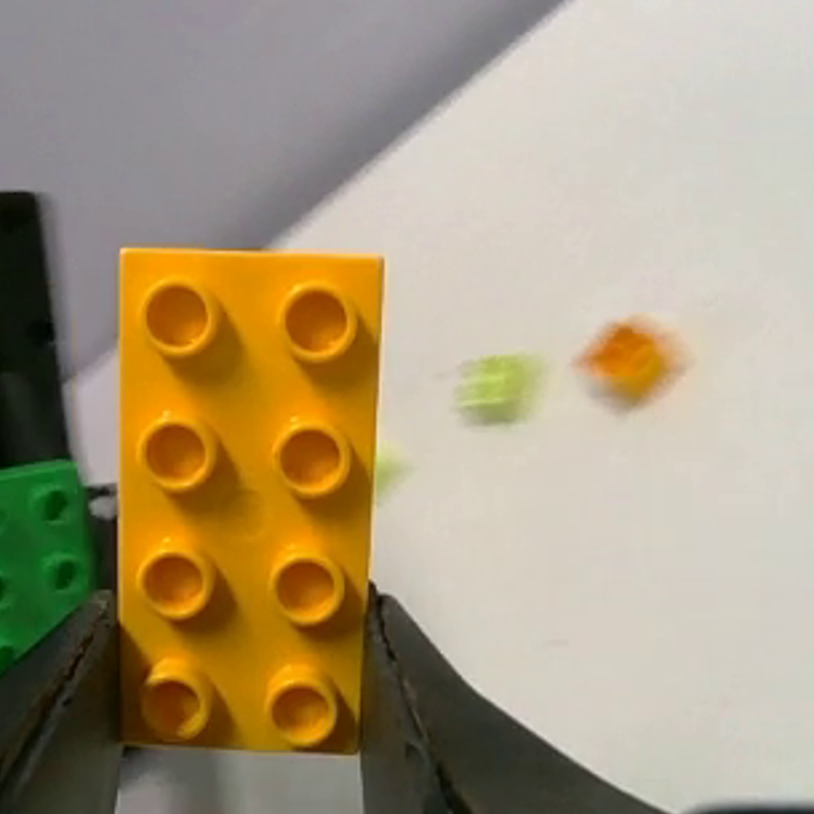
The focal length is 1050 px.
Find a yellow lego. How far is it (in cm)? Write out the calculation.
Pixel: (246, 348)
Endpoints: (236, 747), (252, 253)
Apparent size = sqrt((252 - 236)**2 + (747 - 253)**2) = 494 px
Physical size ~ 6.2 cm
Depth = focal length * physical size / apparent size = 1050 * 6.2 / 494 = 13.2 cm
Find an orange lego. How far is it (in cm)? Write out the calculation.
Pixel: (631, 361)
Endpoints: (603, 333), (657, 388)
Apparent size = sqrt((657 - 603)**2 + (388 - 333)**2) = 77 px
Physical size ~ 3.8 cm
Depth = focal length * physical size / apparent size = 1050 * 3.8 / 77 = 51.8 cm
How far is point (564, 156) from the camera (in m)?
0.64
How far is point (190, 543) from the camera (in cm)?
13.1
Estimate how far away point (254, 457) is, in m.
0.13
